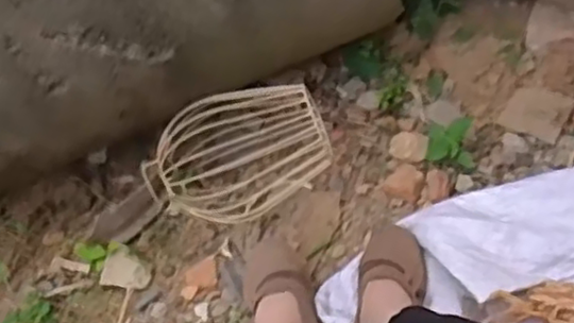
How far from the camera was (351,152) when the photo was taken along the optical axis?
1146 millimetres

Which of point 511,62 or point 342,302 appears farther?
point 511,62

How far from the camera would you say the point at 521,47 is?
118.5 cm

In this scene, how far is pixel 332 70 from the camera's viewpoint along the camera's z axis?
48.77 inches

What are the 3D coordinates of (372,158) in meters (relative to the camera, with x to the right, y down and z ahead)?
(0.133, -0.004, 1.137)

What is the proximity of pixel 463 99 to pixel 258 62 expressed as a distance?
1.116 feet

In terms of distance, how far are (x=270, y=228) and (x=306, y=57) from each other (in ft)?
0.930

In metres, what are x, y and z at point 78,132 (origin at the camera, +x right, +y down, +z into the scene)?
(-0.275, -0.038, 1.015)

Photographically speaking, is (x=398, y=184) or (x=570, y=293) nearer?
(x=570, y=293)

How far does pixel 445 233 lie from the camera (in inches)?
37.73

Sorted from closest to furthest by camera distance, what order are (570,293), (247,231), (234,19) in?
(570,293), (234,19), (247,231)

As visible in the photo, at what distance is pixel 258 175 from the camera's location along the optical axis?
44.46 inches

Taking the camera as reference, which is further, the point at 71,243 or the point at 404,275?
the point at 71,243

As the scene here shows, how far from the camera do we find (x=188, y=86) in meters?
1.058

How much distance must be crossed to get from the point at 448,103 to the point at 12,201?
0.685 m

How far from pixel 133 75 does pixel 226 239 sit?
275 millimetres

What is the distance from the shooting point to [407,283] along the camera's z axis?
927mm

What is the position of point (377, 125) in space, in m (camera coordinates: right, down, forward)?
(0.147, -0.058, 1.183)

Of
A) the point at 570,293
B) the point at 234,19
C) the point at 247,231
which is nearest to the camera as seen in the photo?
the point at 570,293

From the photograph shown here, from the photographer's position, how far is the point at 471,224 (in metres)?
0.981

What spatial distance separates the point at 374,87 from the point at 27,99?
0.540 metres

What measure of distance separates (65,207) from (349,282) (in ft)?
1.494

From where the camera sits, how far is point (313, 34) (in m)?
1.094
